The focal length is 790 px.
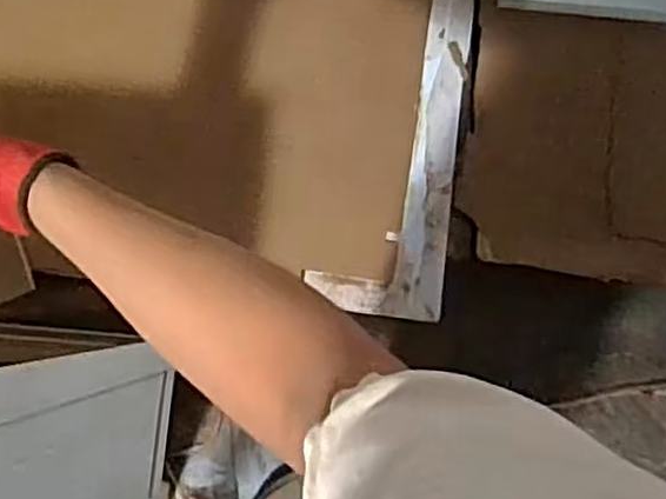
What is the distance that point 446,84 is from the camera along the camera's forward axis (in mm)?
1328

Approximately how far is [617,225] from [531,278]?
0.214 meters

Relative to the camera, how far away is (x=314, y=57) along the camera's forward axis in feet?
4.464

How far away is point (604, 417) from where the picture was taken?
1409 millimetres

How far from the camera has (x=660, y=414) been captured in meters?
1.396

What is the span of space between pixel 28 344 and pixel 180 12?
623 millimetres

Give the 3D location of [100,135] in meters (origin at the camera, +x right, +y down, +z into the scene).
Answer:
(-0.382, -0.190, 1.282)

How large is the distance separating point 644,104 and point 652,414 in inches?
20.70

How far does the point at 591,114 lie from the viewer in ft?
4.509

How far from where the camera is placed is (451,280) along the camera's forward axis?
4.496 ft

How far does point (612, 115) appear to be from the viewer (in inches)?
54.60

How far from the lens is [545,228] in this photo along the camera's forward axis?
1.363 metres

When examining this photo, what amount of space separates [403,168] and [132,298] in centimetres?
91.3

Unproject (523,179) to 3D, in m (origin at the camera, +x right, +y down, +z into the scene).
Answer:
(0.324, -0.125, 1.353)

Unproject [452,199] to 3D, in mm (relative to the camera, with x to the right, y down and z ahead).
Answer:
(202, -91, 1350)

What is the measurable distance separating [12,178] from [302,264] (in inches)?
35.75

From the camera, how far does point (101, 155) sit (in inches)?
50.63
